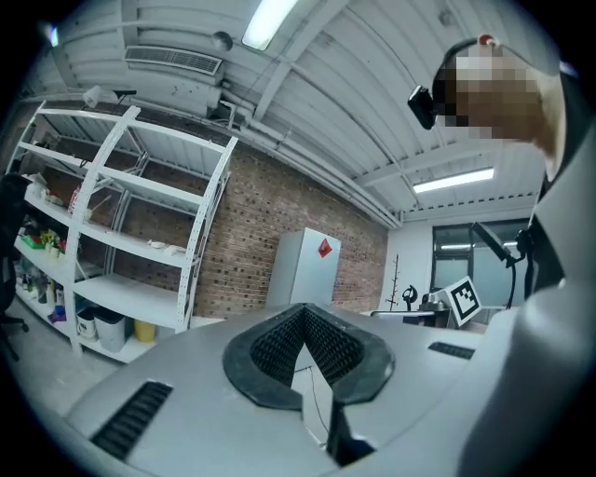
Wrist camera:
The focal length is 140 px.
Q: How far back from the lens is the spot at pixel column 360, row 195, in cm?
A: 239.8 centimeters from the camera.
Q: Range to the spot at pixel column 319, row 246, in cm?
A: 138.6 centimeters or so.
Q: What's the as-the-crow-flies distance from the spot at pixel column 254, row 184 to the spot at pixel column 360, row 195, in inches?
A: approx 72.1 inches
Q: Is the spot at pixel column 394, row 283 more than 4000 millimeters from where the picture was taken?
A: no
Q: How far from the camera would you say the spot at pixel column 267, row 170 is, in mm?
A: The depth is 1781 millimeters.
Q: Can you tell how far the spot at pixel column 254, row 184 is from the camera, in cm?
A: Roughly 167.8 centimeters.
